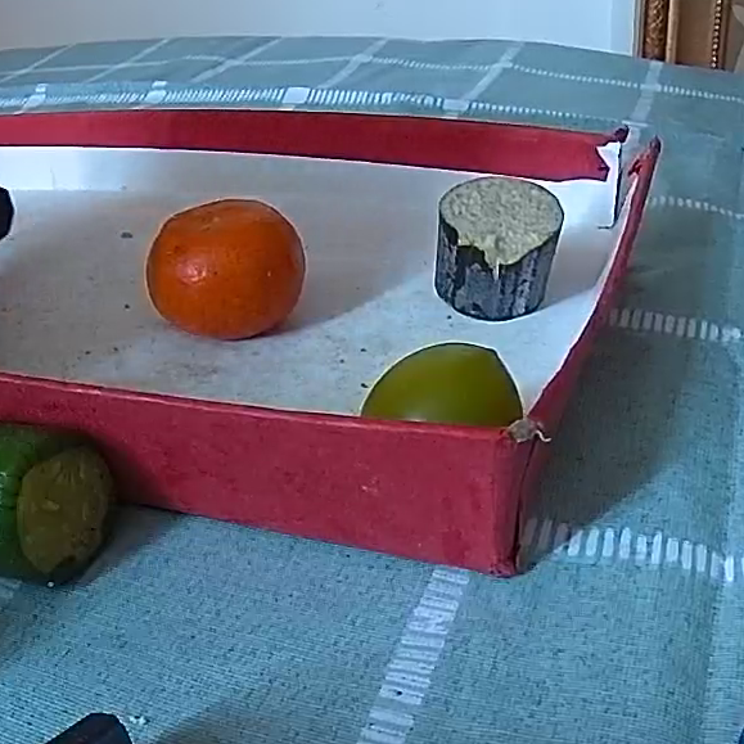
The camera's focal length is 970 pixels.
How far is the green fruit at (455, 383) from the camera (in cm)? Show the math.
True size ~ 2.8 cm
Opposite edges: (382, 377), (516, 388)
Apparent size = sqrt((516 - 382)**2 + (388 - 377)**2) = 134 px
Distance = focal length * true size / apparent size = 970 * 2.8 / 134 = 20.3 cm
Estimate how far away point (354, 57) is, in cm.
57.3
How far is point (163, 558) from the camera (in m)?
0.200
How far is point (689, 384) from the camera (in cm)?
25.5
